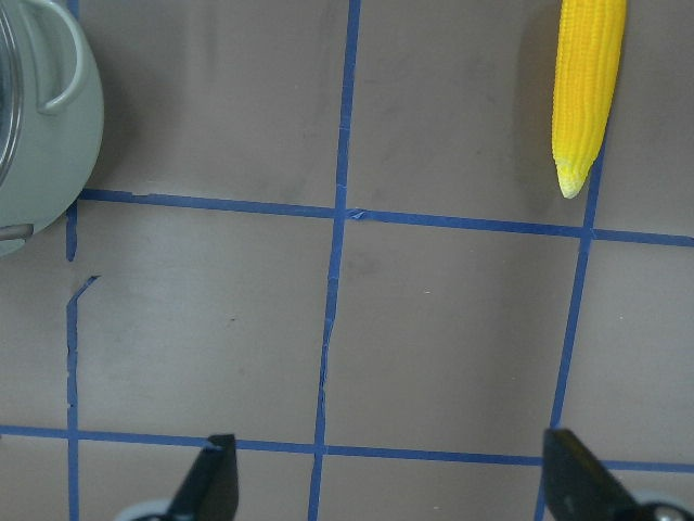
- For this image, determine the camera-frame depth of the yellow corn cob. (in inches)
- 16.0 inches
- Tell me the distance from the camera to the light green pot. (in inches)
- 13.0 inches
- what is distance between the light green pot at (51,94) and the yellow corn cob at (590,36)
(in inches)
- 16.0 inches
